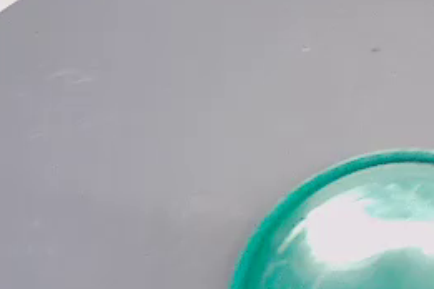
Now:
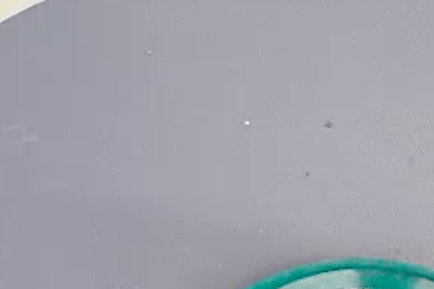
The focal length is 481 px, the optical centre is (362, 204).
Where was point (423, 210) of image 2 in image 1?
out of view
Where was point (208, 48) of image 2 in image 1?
out of view
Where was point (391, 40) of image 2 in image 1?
out of view
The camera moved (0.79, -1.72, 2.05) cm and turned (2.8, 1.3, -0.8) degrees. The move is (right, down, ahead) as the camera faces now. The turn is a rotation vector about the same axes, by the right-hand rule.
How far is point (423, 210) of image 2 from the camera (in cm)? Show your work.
Match in image 1: out of view, so can't triangulate
Depth by eye ≈ 9.5 cm
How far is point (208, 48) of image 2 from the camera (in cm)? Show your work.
Match in image 1: out of view, so can't triangulate
Depth by eye ≈ 10.1 cm
